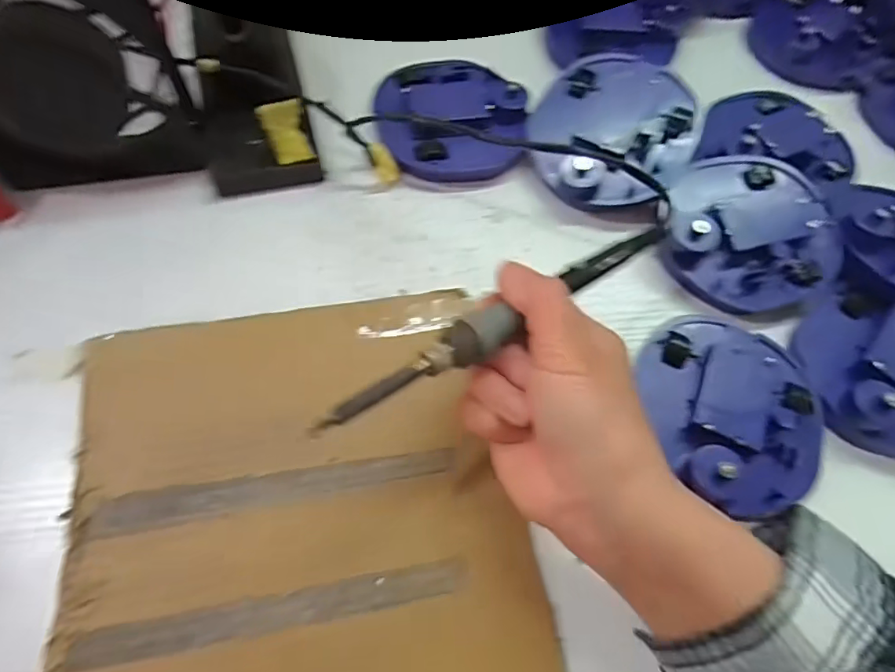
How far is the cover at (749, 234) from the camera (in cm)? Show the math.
Endpoints: (657, 247), (841, 246)
Real size ≈ 11.8 cm
Size in the image = √((841 - 657)² + (247 - 246)²) = 184 px
Focal length ≈ 510 px
Depth = focal length × real size / size in the image = 510 × 11.8 / 184 = 32.7 cm
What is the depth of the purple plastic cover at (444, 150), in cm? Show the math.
Endpoints: (372, 111), (526, 111)
Real size ≈ 11.1 cm
Size in the image = 526 - 372 = 154 px
Depth = focal length × real size / size in the image = 510 × 11.1 / 154 = 36.8 cm
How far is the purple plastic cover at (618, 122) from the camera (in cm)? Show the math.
Endpoints: (526, 131), (698, 131)
Real size ≈ 11.7 cm
Size in the image = 698 - 526 = 172 px
Depth = focal length × real size / size in the image = 510 × 11.7 / 172 = 34.7 cm
